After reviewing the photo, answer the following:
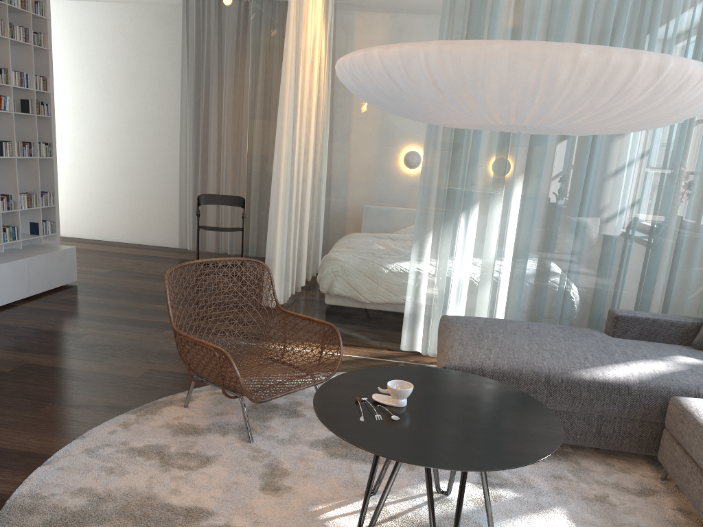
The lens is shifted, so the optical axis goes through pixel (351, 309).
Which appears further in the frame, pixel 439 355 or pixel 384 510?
pixel 439 355

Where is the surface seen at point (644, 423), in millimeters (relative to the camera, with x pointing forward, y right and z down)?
(2684, 1295, 507)

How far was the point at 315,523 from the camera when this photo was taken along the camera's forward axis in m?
2.17

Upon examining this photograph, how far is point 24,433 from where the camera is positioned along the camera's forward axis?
2670 millimetres

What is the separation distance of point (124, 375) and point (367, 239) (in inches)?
64.9

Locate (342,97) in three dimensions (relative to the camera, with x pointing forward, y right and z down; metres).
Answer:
(3.64, -0.05, -1.27)

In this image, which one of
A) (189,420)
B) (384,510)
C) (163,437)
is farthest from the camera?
(189,420)

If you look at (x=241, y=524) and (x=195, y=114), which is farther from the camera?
(x=195, y=114)

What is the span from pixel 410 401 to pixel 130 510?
107 cm

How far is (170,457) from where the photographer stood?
101 inches

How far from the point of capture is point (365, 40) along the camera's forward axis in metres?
3.55

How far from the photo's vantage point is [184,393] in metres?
3.20

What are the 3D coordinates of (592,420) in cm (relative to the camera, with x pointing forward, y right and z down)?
(271, 107, 50)

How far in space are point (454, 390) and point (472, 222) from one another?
66.9 inches

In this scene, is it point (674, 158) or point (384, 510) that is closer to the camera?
point (384, 510)

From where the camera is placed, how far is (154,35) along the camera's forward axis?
694 cm

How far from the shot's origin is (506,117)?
6.80 ft

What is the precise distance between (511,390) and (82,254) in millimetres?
5667

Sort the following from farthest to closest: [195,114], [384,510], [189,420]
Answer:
[195,114] > [189,420] > [384,510]

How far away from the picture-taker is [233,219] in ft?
22.7

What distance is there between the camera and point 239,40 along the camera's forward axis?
649 cm

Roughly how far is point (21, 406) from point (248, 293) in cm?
123

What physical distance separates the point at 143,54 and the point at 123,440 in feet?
18.9
